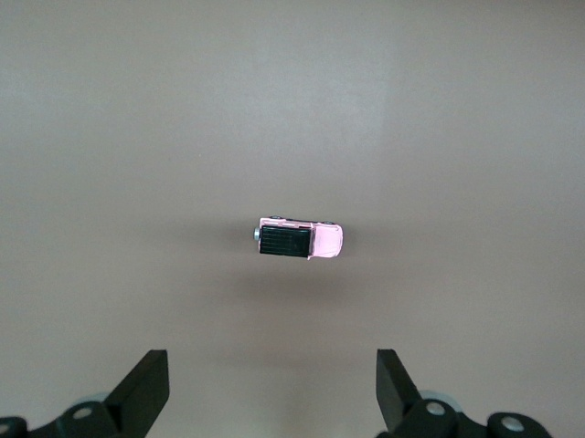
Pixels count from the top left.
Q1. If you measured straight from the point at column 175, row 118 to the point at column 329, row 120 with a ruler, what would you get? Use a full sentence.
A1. The estimated distance from the point at column 329, row 120 to the point at column 175, row 118 is 228 mm.

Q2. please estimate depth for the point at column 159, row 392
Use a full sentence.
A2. The depth at the point at column 159, row 392 is 147 mm.

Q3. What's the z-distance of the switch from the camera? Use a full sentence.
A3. This photo doesn't show any switch.

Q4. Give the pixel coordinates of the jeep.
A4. column 300, row 240

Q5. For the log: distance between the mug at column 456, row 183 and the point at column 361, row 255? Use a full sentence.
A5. I'd need a view that shows the mug, and this one doesn't.

